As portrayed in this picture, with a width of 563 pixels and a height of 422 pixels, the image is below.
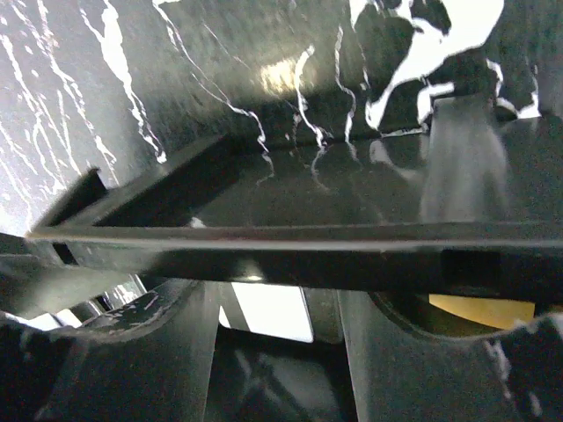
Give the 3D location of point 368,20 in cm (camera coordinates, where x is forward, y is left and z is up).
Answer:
(10.3, -2.5, 5.8)

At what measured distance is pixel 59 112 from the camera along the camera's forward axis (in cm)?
17.5

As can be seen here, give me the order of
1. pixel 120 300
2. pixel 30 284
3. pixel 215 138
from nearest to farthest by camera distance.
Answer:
pixel 215 138 < pixel 30 284 < pixel 120 300

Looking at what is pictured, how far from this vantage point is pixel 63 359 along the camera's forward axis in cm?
4.6

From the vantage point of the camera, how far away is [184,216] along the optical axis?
4.15 inches

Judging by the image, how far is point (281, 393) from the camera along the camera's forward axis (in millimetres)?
180

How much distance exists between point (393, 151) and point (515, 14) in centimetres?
4.6

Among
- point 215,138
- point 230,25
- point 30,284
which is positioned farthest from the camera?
point 30,284

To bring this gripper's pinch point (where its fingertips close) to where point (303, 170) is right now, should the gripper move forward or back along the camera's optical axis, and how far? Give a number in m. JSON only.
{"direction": "back", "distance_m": 0.035}

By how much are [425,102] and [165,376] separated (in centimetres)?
10.6

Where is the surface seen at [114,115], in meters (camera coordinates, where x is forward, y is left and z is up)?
(0.161, 0.080, 0.047)

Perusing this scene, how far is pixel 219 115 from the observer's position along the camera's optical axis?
0.459 ft

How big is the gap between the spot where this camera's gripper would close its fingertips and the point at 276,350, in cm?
7.8

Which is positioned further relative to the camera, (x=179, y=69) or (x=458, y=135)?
(x=179, y=69)

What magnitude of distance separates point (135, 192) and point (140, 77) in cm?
6.6

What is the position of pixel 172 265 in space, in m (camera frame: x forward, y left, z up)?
(0.076, 0.025, -0.011)

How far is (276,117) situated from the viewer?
0.131 meters

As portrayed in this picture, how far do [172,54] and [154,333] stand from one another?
10.9 centimetres

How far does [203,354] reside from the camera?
11.0 centimetres

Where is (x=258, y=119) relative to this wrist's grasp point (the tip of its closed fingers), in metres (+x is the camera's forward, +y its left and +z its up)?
(-0.015, 0.009, 0.057)

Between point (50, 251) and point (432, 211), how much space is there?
0.311ft

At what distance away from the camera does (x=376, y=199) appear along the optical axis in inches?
3.34

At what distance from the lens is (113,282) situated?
19.2 cm

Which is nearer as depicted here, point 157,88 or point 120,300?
point 157,88

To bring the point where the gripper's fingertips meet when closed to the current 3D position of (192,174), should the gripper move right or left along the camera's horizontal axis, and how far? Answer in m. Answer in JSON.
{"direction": "left", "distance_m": 0.032}

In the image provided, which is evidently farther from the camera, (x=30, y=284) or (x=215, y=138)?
(x=30, y=284)

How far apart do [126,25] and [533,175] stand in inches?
5.78
